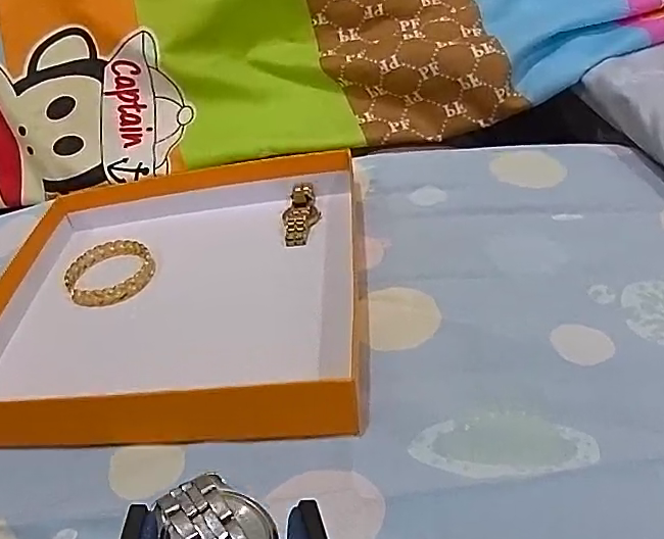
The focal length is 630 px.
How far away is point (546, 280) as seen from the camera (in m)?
0.32

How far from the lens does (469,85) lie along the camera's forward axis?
481 mm

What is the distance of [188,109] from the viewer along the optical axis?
1.811 ft

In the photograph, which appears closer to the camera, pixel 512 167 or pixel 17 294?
pixel 17 294

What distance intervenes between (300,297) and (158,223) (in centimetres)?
14.4

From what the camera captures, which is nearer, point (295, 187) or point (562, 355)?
point (562, 355)

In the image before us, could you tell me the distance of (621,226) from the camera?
0.35m

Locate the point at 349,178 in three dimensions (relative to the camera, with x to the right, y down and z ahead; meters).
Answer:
(0.012, -0.059, 0.408)

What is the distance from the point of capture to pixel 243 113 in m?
0.54

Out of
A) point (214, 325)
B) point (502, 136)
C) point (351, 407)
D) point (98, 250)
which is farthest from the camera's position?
point (502, 136)

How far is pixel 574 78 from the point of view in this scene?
0.47 m

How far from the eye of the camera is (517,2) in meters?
0.51

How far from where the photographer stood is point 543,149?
43.5 centimetres

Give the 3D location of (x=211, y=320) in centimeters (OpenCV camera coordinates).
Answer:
(-6.3, 2.6, 33.0)

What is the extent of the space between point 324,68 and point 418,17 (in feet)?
0.32

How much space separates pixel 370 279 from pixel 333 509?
142 millimetres

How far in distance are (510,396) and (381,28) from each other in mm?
381

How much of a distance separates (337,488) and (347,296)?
119mm

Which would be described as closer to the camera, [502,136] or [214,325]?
[214,325]

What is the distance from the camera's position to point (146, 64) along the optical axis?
0.53m

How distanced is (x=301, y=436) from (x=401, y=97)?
1.142 ft

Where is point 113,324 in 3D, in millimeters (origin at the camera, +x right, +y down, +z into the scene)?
(-122, 29, 340)

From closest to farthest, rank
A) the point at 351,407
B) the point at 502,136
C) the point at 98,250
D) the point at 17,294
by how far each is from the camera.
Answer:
the point at 351,407 < the point at 17,294 < the point at 98,250 < the point at 502,136
